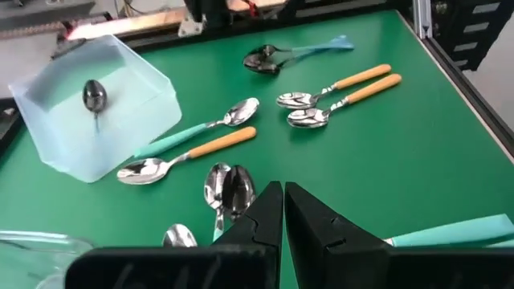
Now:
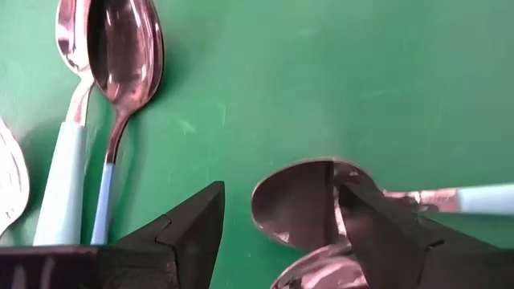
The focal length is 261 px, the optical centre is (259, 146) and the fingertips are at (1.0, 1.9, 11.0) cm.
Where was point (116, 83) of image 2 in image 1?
[237, 210]
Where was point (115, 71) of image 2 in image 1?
[236, 205]
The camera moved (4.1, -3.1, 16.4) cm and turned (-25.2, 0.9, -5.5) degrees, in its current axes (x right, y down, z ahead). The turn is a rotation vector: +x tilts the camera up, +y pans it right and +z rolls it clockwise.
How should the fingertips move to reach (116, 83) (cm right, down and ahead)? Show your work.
Match in image 1: (237, 210)
Lens distortion: small
Without the rotation = (237, 210) rotated by (25.2, -0.9, 5.5) degrees = (233, 91)
Shift in x = 233 − 116 = 117 px
Pixels from centre = 233 − 259 = -26 px
Depth = (focal length × move right − pixels from centre × move ahead) / shift = (261 × 4.1 − (-26) × 16.4) / 117 = (1070.1 − (-426.4)) / 117 = 1496.5 / 117 = 12.8 cm
Right of the camera = (x − centre x) × depth / focal length = (116 − 259) × 12.8 / 261 = -7.0 cm
Down from the camera = (y − centre y) × depth / focal length = (83 − 146) × 12.8 / 261 = -3.1 cm
From the fingertips = (right, down, depth) − fingertips = (-7.0, -3.1, 12.8) − (1.0, 1.9, 11.0) = (-8.0, -5.0, 1.8) cm
Between the fingers? no
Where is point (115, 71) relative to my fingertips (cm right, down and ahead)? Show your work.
Match in image 1: (236, 205)
Lens distortion: small
Without the rotation = (236, 205) rotated by (25.2, -0.9, 5.5) degrees = (232, 86)
Shift in x = 232 − 115 = 117 px
Pixels from centre = 232 − 259 = -27 px
Depth = (focal length × move right − pixels from centre × move ahead) / shift = (261 × 4.1 − (-27) × 16.4) / 117 = (1070.1 − (-442.8)) / 117 = 1512.9 / 117 = 12.9 cm
Right of the camera = (x − centre x) × depth / focal length = (115 − 259) × 12.9 / 261 = -7.1 cm
Down from the camera = (y − centre y) × depth / focal length = (71 − 146) × 12.9 / 261 = -3.7 cm
From the fingertips = (right, down, depth) − fingertips = (-7.1, -3.7, 12.9) − (1.0, 1.9, 11.0) = (-8.1, -5.6, 1.9) cm
Between the fingers? no
